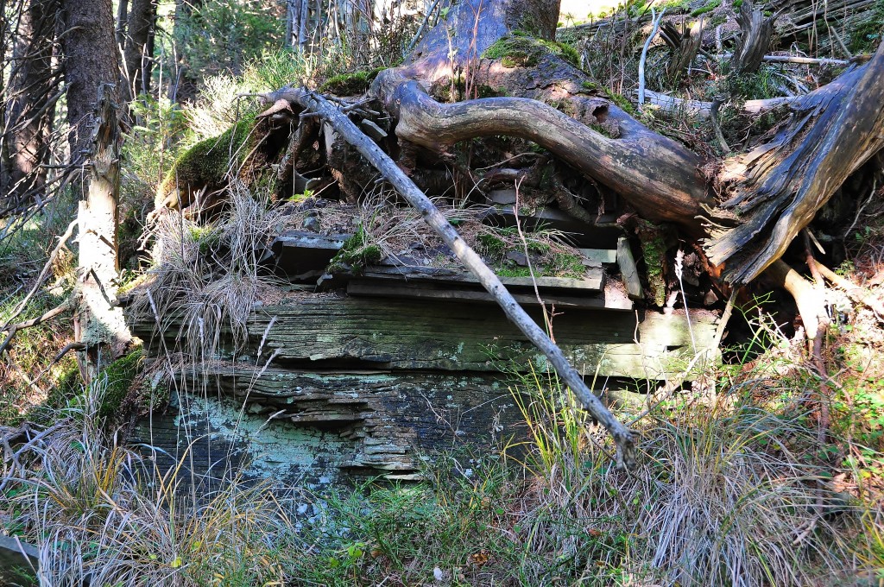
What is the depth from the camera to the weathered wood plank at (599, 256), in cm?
422.3
